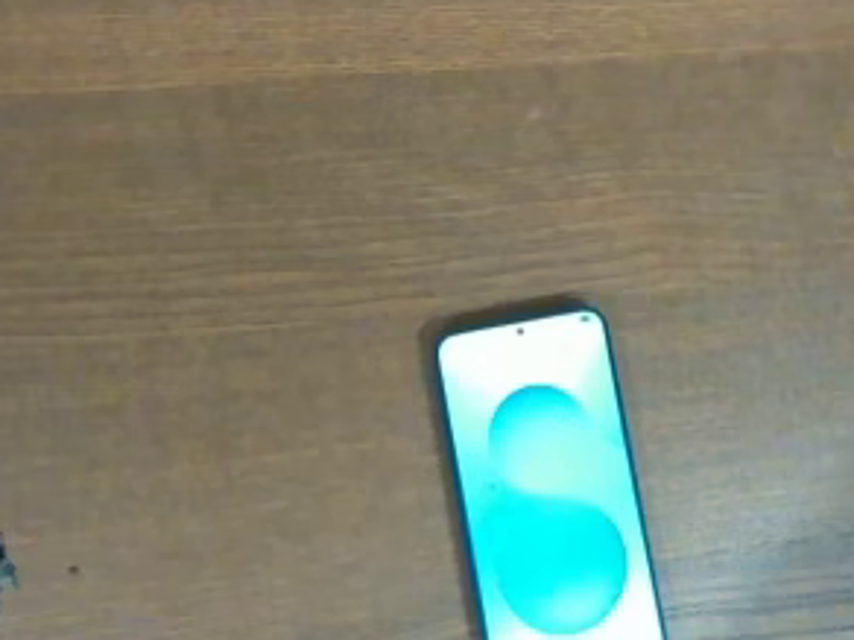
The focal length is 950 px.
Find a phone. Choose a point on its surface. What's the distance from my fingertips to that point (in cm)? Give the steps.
Where the fingertips would meet: at (451, 545), depth ≈ 9.5 cm
Phone: at (571, 621), depth ≈ 39.2 cm
Forward = object depth - fingertip depth = 39.2 - 9.5 = 29.7 cm
Right of the fingertips ≈ 4.7 cm
Down from the fingertips ≈ 13.6 cm
Straight-line distance = √(forward² + right² + down²) = √(29.7² + 4.7² + 13.6²) = 33.0 cm
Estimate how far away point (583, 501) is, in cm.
39.8
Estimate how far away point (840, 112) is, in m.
0.451
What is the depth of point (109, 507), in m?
0.376
